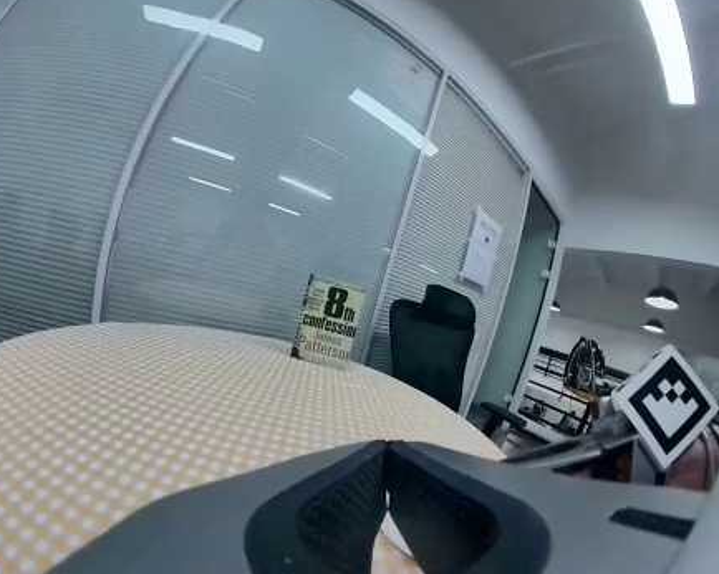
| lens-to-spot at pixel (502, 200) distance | 161 centimeters |
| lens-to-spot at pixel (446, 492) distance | 6 centimeters |
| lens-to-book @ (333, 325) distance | 70 centimeters |
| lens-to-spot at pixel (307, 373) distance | 60 centimeters |
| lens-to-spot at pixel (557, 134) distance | 197 centimeters |
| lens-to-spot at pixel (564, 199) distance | 214 centimeters |
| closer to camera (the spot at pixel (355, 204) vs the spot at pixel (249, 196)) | the spot at pixel (249, 196) |
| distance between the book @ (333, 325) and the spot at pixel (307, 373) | 16 centimeters |
